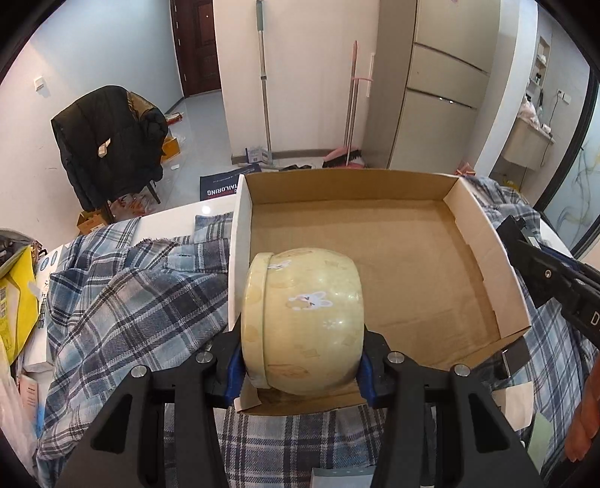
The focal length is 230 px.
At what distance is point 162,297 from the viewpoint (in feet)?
0.503

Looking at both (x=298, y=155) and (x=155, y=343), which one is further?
(x=298, y=155)

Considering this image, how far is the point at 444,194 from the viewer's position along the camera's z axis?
227 millimetres

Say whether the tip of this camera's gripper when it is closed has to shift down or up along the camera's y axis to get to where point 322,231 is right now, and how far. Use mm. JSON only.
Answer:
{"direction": "up", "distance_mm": 55}

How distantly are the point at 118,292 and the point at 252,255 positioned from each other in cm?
12.3

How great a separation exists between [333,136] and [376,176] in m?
1.448

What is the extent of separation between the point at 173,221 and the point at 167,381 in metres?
0.207

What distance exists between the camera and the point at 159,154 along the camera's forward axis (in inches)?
40.51

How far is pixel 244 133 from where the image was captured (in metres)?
1.370

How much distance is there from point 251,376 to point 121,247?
0.747ft

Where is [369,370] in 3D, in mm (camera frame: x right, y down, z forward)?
(25, 41, 71)

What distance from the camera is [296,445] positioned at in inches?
4.47

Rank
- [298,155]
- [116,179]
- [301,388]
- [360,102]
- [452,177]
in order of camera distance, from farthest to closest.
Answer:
[298,155], [360,102], [116,179], [452,177], [301,388]

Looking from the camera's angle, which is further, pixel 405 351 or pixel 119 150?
pixel 119 150

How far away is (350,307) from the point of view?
0.080 m

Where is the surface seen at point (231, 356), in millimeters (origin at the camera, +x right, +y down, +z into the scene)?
(-25, 38, 77)

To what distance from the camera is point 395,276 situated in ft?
0.606

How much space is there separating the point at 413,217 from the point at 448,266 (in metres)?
0.064

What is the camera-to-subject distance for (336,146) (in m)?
1.509

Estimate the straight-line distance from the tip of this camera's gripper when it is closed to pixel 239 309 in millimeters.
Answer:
36

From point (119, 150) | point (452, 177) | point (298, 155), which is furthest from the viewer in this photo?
point (298, 155)

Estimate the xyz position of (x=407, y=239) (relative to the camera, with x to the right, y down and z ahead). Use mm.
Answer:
(105, -13, 206)

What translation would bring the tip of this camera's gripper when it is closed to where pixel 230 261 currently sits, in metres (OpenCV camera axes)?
(-0.044, -0.029, 0.011)

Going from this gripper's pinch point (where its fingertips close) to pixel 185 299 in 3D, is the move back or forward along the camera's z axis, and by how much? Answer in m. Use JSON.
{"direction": "forward", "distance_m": 0.028}

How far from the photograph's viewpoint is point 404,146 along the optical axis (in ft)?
3.448

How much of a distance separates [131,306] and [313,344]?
0.154m

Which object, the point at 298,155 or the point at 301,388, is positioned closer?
the point at 301,388
